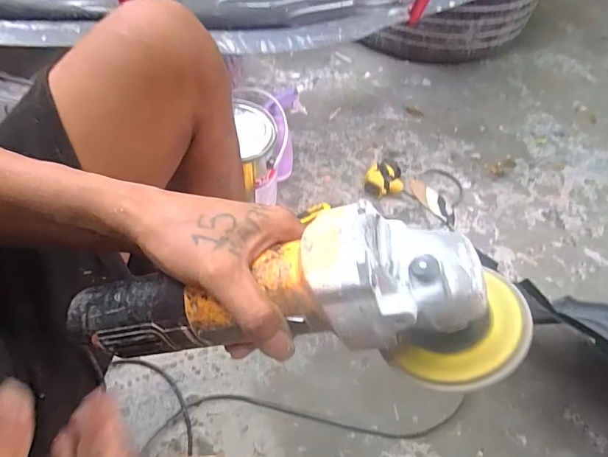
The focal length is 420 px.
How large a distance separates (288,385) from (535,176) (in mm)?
775

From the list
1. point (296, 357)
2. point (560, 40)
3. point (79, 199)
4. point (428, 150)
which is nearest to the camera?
point (79, 199)

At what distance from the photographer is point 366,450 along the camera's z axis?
0.644 metres

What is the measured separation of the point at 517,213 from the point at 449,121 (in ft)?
1.073

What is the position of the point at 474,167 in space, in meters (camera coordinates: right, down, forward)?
(0.420, -0.150, 1.033)

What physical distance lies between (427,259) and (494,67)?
1.278 meters

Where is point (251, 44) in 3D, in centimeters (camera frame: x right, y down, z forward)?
(-9.3, -32.4, 73.9)

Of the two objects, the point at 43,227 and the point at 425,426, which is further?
the point at 425,426

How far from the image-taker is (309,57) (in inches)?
49.35

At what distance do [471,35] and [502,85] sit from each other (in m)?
0.169

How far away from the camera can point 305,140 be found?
1.026 metres

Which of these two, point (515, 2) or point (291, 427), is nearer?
point (291, 427)

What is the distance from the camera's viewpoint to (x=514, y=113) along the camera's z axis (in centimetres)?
116.4

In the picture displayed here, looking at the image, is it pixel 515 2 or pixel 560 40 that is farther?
pixel 560 40

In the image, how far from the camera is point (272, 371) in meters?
0.710

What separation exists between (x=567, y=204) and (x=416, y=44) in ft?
1.998

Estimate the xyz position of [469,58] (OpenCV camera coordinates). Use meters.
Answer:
(0.497, -0.511, 1.262)

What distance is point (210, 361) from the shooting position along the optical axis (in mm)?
704

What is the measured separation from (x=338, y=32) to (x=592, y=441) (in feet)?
2.705

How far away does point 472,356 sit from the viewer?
0.246 m

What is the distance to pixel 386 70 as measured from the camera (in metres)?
1.217

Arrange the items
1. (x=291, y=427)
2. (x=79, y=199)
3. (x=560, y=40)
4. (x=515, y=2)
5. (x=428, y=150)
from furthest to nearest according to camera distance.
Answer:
(x=560, y=40), (x=515, y=2), (x=428, y=150), (x=291, y=427), (x=79, y=199)

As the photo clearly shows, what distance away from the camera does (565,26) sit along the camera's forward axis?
145.8 centimetres
